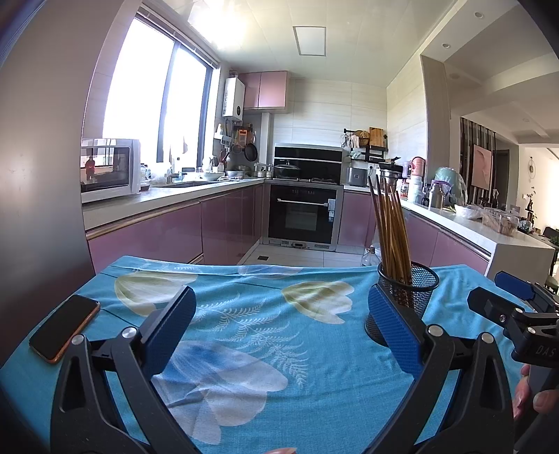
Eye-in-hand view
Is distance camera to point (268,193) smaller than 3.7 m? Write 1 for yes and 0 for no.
1
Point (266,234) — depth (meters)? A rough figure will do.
approx. 2.6 m
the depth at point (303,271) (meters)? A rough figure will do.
approx. 0.4 m
